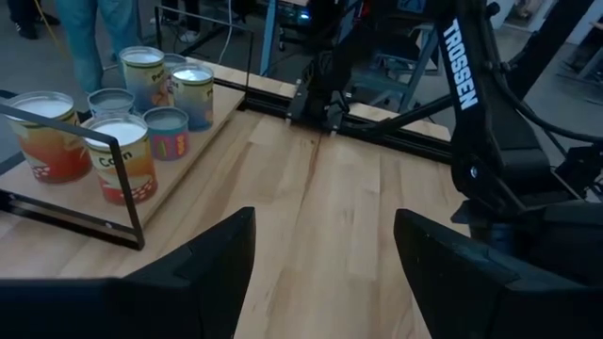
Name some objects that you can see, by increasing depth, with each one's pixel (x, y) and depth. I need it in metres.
1. orange food can: [130, 131]; 0.362 m
2. orange food can: [53, 155]; 0.378 m
3. wooden board: [84, 196]; 0.398 m
4. wooden board: [328, 265]; 0.444 m
5. pink and teal can: [168, 131]; 0.449 m
6. gray metal can: [105, 101]; 0.473 m
7. black metal frame: [563, 16]; 0.481 m
8. corn can: [193, 84]; 0.482 m
9. corn can: [143, 67]; 0.499 m
10. wooden board: [268, 85]; 0.824 m

